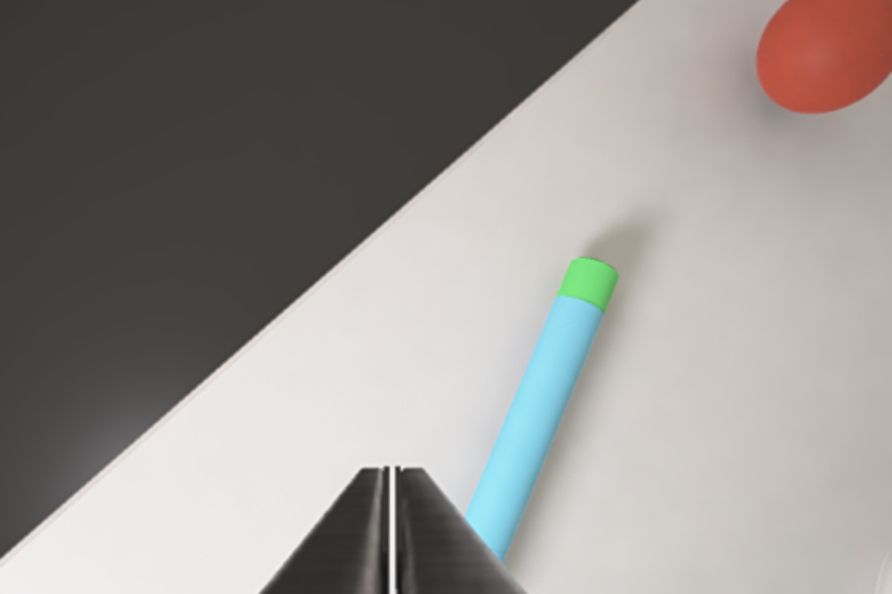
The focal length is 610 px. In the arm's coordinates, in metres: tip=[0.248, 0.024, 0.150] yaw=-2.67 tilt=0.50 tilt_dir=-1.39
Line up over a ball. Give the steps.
Ball: at (827, 47)
Spot straight below the gripper: (351, 455)
Gap right in the image ≈ 0.138 m
Gap up in the image ≈ 0.121 m
Image right, in the arm's axes = (cos(yaw), sin(yaw)) = (cos(-2.67), sin(-2.67)) = (-0.891, -0.454)
Image up, in the arm's axes = (-sin(yaw), cos(yaw)) = (0.454, -0.891)
Move = gap right × image right + gap up × image up = 0.138 × (-0.891, -0.454) + 0.121 × (0.454, -0.891) = (-0.068, -0.170) m
Target = tip + move = (0.248, 0.024) + (-0.068, -0.170) = (0.180, -0.146) m
Distance to move = √((-0.068)² + (-0.170)²) = 0.183 m
Lined up before the move (within 0.02 m)? 0.183 ≥ 0.02, so no
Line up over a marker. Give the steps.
Marker: at (540, 403)
Spot straight below the gripper: (351, 455)
Gap right in the image ≈ 0.054 m
Gap up in the image ≈ 0.015 m
Image right, in the arm's axes = (cos(yaw), sin(yaw)) = (cos(-2.67), sin(-2.67)) = (-0.891, -0.454)
Image up, in the arm's axes = (-sin(yaw), cos(yaw)) = (0.454, -0.891)
Move = gap right × image right + gap up × image up = 0.054 × (-0.891, -0.454) + 0.015 × (0.454, -0.891) = (-0.041, -0.038) m
Target = tip + move = (0.248, 0.024) + (-0.041, -0.038) = (0.207, -0.014) m
Distance to move = √((-0.041)² + (-0.038)²) = 0.056 m
Lined up before the move (within 0.02 m)? 0.056 ≥ 0.02, so no
